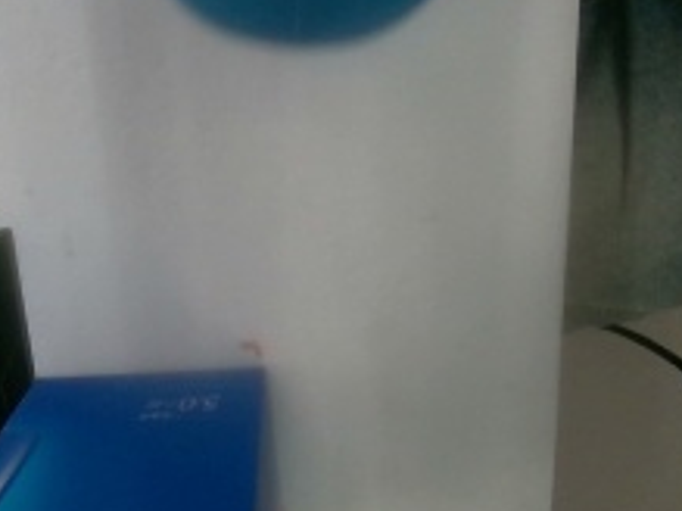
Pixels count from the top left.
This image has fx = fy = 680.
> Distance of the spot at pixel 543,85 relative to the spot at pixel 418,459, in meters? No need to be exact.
Roughly 0.19 meters
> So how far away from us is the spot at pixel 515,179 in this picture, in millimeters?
Roughly 294 millimeters
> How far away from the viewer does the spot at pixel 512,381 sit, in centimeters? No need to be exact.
Roughly 33 centimeters
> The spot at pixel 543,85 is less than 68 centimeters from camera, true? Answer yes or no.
Yes
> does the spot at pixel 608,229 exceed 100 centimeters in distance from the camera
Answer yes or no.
No
